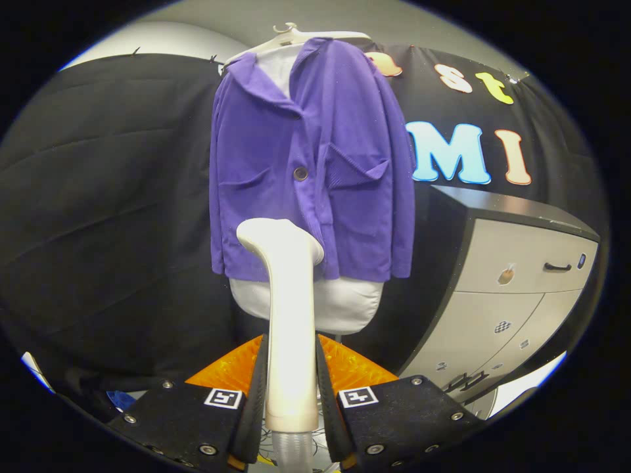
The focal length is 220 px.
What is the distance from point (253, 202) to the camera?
376 mm

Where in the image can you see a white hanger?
(293, 37)

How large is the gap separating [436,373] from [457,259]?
0.399 meters

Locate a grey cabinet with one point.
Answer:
[513,290]

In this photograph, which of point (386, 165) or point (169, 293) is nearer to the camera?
point (386, 165)

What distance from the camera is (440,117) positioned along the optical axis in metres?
0.658

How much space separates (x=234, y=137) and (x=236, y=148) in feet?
0.092

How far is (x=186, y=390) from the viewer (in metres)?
0.050

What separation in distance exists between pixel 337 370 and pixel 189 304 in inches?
40.59

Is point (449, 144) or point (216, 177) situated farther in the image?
point (449, 144)

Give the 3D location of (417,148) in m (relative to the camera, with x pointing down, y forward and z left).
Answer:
(-0.417, 0.750, -0.432)

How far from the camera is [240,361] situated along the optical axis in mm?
91

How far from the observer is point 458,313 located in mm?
318

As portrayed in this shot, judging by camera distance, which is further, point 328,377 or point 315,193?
point 315,193

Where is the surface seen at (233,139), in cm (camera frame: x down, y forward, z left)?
(-21.7, 35.5, 15.1)

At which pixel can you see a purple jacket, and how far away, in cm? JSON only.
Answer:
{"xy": [310, 171], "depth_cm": 31.6}

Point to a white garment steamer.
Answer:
(286, 290)

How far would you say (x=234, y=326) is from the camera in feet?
3.461

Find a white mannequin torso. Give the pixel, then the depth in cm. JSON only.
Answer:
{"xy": [350, 303], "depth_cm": 36.1}

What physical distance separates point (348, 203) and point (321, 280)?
0.157 metres

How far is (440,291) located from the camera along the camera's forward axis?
339 mm

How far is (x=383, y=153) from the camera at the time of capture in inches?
11.85
